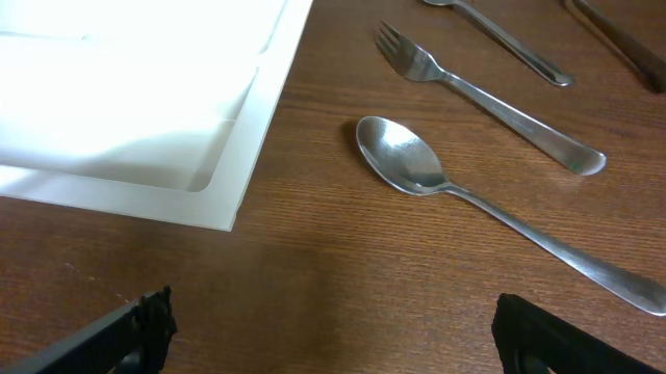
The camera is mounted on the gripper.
**Question:** Ignoring left-right and up-down, how far ahead of the fingers along the tool axis is the fork at <412, 62> (cm)? Answer in a sentence.
**Answer:** I'd say 21.3 cm.

**Question:** If I'm the end effector, what's the offset to the metal spoon at <542, 67> from my fingertips (cm)? Reply in plain English.
**Answer:** 17.0 cm to the right, 4.6 cm up and 21.5 cm forward, relative to the hand.

**Question:** How far do I need to slide sideways to line up with the fork at <412, 62> (cm)? Tell me briefly.
**Answer:** About 6.4 cm to the right.

